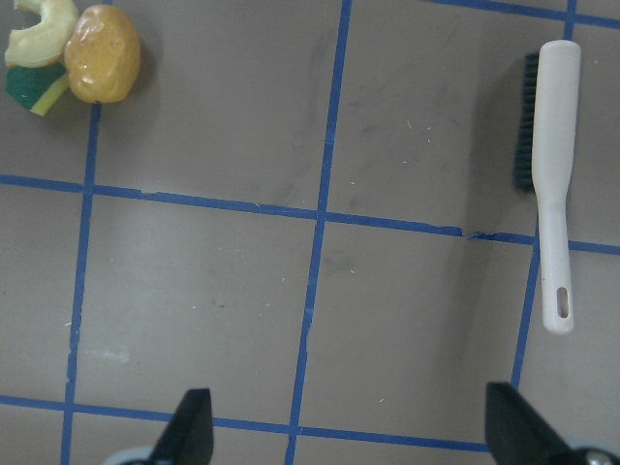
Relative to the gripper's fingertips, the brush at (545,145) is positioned 206 mm to the right, 113 mm up and 278 mm forward.
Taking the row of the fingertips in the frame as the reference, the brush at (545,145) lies above it.
